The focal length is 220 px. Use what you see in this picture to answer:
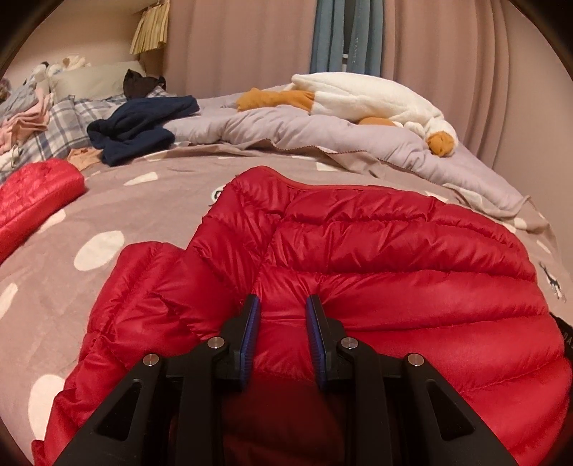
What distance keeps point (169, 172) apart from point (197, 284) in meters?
0.289

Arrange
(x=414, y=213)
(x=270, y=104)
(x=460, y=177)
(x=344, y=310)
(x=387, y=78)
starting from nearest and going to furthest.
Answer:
(x=344, y=310) → (x=414, y=213) → (x=460, y=177) → (x=270, y=104) → (x=387, y=78)

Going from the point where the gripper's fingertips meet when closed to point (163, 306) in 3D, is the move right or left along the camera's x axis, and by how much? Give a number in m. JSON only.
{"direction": "left", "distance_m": 0.058}

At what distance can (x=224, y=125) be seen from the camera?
40.9 centimetres

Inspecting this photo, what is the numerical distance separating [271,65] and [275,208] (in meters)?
1.196

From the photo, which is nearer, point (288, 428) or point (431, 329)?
point (288, 428)

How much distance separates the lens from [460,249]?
0.373 feet

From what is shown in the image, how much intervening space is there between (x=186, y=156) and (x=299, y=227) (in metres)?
0.358

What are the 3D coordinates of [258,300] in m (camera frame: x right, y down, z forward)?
(-0.014, 0.027, 0.107)

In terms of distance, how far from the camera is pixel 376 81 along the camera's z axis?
18.23 inches

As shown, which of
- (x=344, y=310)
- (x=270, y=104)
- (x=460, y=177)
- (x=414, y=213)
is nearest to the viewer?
(x=344, y=310)

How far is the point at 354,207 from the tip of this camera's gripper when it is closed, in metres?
0.073

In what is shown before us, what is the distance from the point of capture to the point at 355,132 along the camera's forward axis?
34.1cm

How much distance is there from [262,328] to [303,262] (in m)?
0.043

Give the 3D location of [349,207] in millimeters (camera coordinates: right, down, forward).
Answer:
(40, -25, 135)

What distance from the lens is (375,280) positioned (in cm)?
11.3

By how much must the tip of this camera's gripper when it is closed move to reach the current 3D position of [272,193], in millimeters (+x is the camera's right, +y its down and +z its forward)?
(-10, -70, 15)

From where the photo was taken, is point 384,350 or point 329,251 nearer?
point 384,350

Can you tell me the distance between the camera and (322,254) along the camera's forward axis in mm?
122

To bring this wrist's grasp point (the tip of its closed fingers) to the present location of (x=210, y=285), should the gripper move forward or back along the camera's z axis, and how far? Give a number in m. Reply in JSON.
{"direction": "back", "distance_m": 0.025}

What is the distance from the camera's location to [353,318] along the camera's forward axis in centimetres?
10.4

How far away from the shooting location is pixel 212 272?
4.35 inches

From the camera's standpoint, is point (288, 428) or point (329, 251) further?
point (329, 251)

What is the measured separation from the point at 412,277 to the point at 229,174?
27.8 centimetres

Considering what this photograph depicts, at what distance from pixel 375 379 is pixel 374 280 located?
6.5 cm

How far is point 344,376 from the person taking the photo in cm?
6.3

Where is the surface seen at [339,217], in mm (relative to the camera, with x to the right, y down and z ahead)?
(33, -18, 134)
